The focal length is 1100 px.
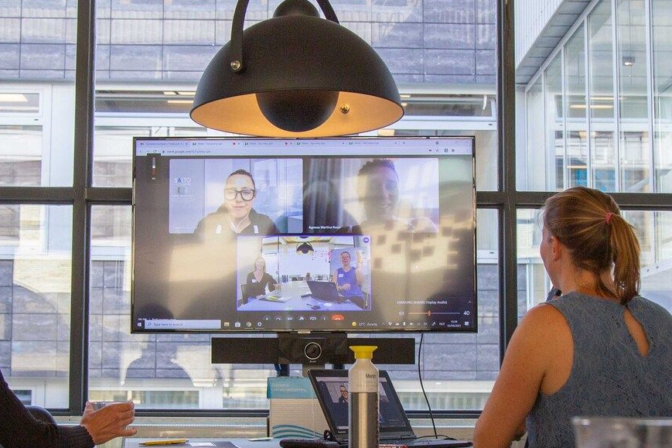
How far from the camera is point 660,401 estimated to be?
240 centimetres

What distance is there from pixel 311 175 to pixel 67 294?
3.77 feet

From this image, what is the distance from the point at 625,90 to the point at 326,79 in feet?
8.14

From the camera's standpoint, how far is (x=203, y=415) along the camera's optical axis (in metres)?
4.49

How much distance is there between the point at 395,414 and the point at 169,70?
2.12 m

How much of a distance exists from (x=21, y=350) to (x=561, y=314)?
9.02 feet

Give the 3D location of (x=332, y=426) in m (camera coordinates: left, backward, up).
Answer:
(0.01, -3.02, -0.56)

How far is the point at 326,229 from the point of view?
419cm

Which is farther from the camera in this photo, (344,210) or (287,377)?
(344,210)

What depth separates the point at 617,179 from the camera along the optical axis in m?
4.72

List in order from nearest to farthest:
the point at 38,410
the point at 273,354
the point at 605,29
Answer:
the point at 38,410, the point at 273,354, the point at 605,29

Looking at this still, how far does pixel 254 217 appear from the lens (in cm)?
419

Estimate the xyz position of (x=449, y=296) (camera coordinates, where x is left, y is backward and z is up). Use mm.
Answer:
(-428, -4192, -275)

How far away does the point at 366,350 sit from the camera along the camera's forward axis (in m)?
2.10

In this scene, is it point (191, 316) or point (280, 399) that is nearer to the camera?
point (280, 399)

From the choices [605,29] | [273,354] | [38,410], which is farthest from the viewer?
[605,29]

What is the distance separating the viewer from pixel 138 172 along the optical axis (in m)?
4.18

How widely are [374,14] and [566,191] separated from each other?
2.38 metres

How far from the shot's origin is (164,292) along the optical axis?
4.12 m

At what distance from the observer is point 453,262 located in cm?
420

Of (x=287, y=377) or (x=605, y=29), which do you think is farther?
(x=605, y=29)

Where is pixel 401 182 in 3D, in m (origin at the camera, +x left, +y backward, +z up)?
(-0.25, -4.23, 0.16)

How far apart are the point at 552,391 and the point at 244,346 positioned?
182 centimetres
